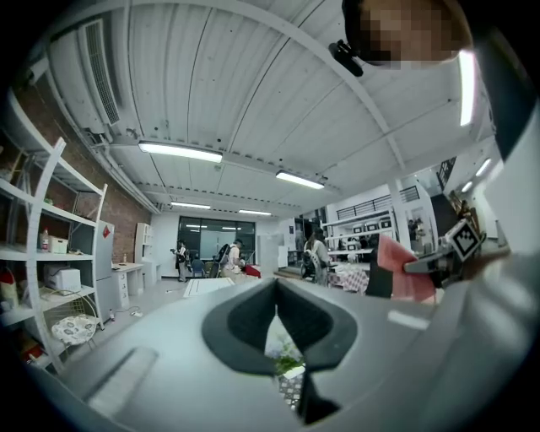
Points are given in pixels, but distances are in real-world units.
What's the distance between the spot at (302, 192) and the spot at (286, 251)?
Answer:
314 centimeters
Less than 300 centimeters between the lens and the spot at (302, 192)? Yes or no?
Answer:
no
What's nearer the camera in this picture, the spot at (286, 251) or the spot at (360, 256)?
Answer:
the spot at (360, 256)
